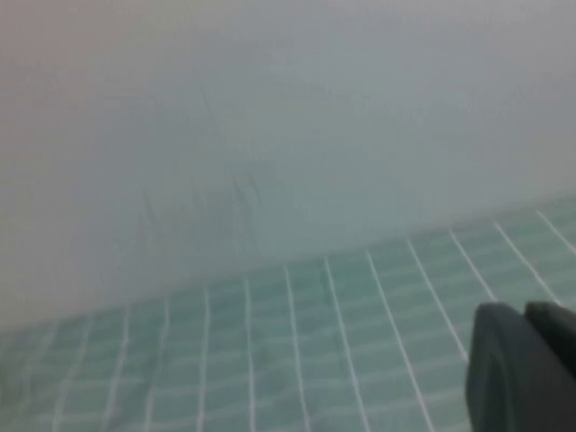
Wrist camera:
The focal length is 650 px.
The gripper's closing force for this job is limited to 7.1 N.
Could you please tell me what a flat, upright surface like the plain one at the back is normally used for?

A wall like that is normally used to enclose or divide a space.

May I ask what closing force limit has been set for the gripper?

7.1 N

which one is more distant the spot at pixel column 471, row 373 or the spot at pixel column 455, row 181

the spot at pixel column 455, row 181

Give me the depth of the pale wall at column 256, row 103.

24.7 inches

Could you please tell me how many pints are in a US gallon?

There are eight US pints in one US gallon.

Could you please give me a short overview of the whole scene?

A plain, pale upright surface fills the upper part of the view, meeting a grey-green surface marked with light lines below. A dark, out-of-focus shape, probably part of the gripper, sits at the lower right. No other distinct objects stand out.

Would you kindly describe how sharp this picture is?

Soft and rather blurry.

